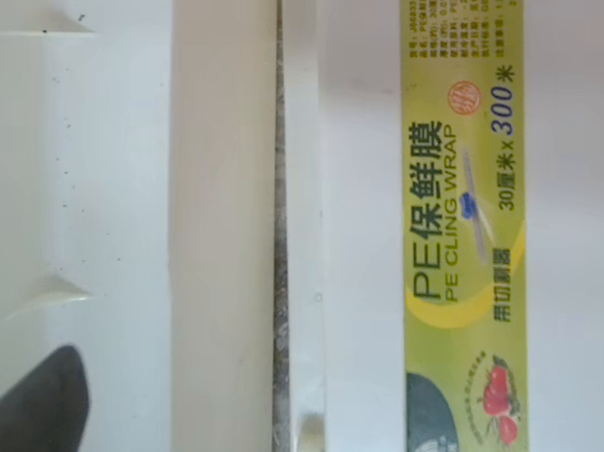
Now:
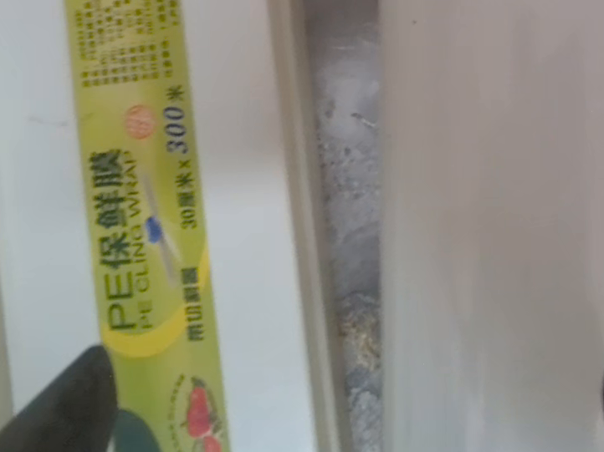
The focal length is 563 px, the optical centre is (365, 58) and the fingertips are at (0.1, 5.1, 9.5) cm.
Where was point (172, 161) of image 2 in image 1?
[495, 141]
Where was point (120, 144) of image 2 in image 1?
[442, 117]
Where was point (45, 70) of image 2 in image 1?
[374, 36]
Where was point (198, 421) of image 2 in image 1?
[496, 399]
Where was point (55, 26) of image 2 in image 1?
out of view
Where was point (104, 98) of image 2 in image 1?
[430, 70]
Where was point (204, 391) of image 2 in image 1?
[505, 371]
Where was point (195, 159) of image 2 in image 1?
[519, 142]
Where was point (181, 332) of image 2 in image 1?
[487, 311]
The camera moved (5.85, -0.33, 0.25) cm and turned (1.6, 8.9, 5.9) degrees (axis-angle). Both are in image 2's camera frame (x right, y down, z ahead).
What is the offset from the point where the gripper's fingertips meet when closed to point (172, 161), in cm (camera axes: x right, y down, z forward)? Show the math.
Same point in image 1: (495, 141)
Lens distortion: small
With the camera's turn undone = (495, 141) rotated by (-1.6, -8.9, -5.9) degrees = (414, 146)
Disparity in x = 414 - 172 = 242 px
Pixels from centre = 414 - 365 = 49 px
Depth = (focal length · move right - pixels from centre · move ahead) / disparity = (563 · 5.85 - 49 · 0.25) / 242 = (3293.55 - 12.25) / 242 = 3281.3 / 242 = 13.6 cm
Right of the camera ≈ -4.6 cm
Down from the camera ≈ 2.3 cm
Offset = (right, down, depth) - fingertips = (-4.6, 2.3, 13.6) - (0.1, 5.1, 9.5) = (-4.7, -2.8, 4.1) cm
Would closing now pinch that exact spot? no
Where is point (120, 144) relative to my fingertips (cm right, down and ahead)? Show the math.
Same point in image 1: (442, 117)
Lens distortion: small
With the camera's turn undone = (442, 117) rotated by (-1.6, -8.9, -5.9) degrees = (361, 129)
Disparity in x = 361 - 120 = 241 px
Pixels from centre = 361 - 365 = -4 px
Depth = (focal length · move right - pixels from centre · move ahead) / disparity = (563 · 5.85 - (-4) · 0.25) / 241 = (3293.55 - (-1)) / 241 = 3294.55 / 241 = 13.7 cm
Right of the camera ≈ -5.9 cm
Down from the camera ≈ 1.9 cm
Offset = (right, down, depth) - fingertips = (-5.9, 1.9, 13.7) - (0.1, 5.1, 9.5) = (-6.0, -3.2, 4.2) cm
Would closing now pinch that exact spot? no
